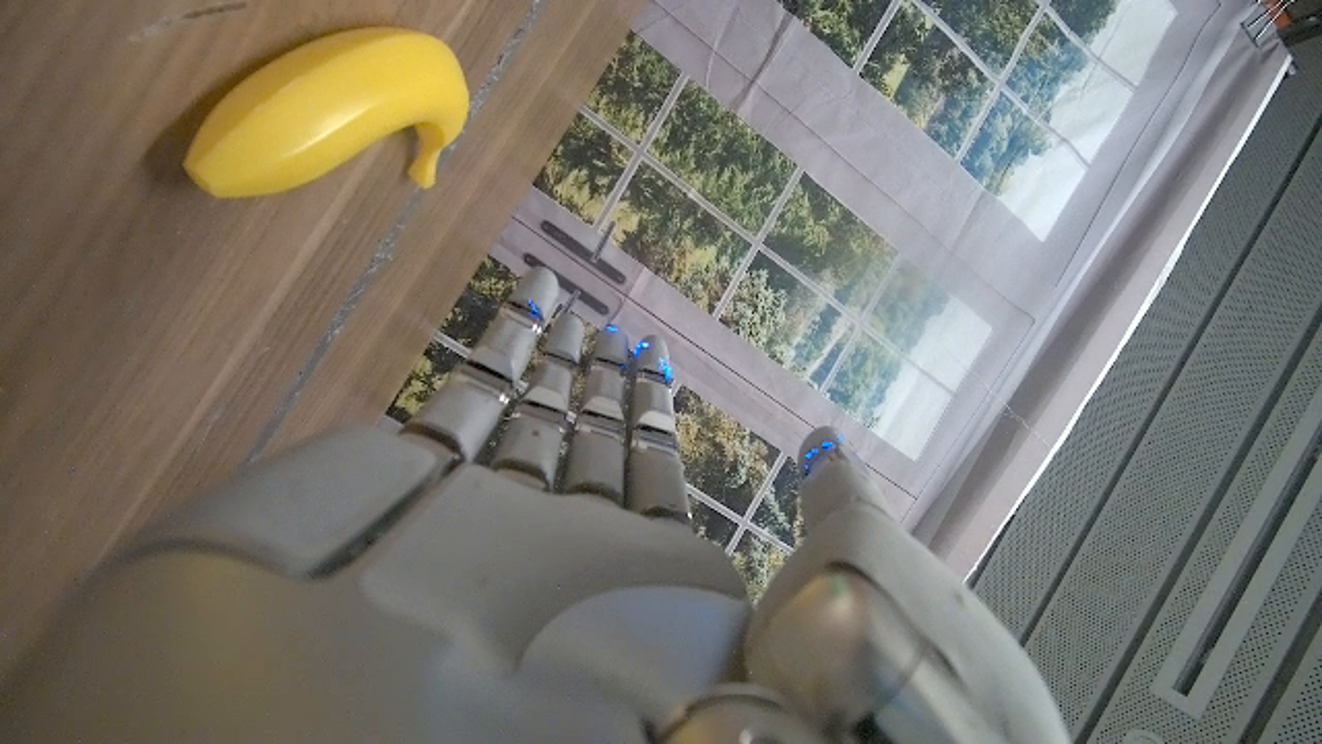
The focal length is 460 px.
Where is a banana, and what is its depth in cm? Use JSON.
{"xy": [331, 108], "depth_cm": 17.5}
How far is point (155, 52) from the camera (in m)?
0.140
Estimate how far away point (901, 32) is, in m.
0.665
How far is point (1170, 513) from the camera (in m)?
1.129
